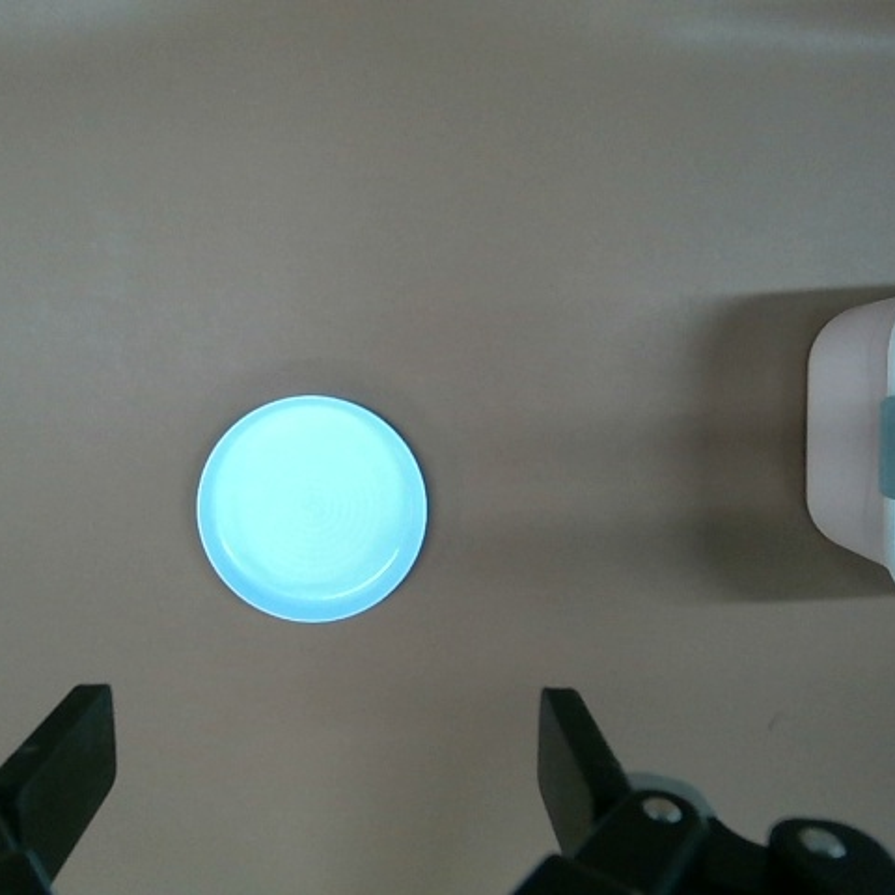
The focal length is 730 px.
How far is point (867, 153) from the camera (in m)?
0.571
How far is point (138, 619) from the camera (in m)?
0.612
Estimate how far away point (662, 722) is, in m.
0.622
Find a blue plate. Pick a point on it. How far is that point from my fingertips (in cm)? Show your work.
Where the fingertips would meet: at (326, 728), depth: about 16.4 cm
Blue plate: at (314, 495), depth: about 59.6 cm
Ahead = object depth - fingertip depth = 59.6 - 16.4 = 43.2 cm
Right of the fingertips: about -3.7 cm
Down from the fingertips: about -3.0 cm
Straight-line distance = sqrt(ahead^2 + right^2 + down^2) = sqrt(43.2^2 + (-3.7)^2 + (-3.0)^2) = 43.5 cm
